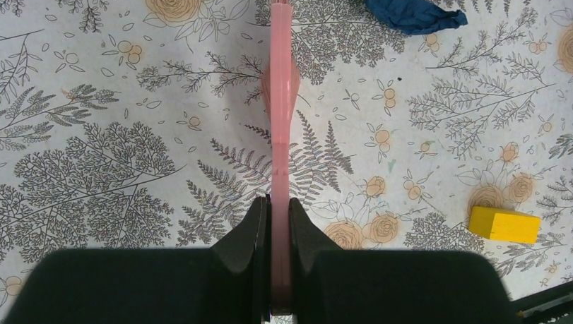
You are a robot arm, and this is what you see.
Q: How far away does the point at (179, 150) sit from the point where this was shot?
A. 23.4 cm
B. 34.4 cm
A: A
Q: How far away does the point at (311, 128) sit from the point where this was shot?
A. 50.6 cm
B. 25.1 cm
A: B
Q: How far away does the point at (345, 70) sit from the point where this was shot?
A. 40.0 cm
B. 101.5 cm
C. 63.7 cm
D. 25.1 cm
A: D
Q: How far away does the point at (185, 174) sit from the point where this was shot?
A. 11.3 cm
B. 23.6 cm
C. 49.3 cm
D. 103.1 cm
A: B
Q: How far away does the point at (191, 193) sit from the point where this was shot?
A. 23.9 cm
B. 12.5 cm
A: A
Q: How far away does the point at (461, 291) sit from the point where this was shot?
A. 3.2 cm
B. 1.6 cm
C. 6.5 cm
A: A
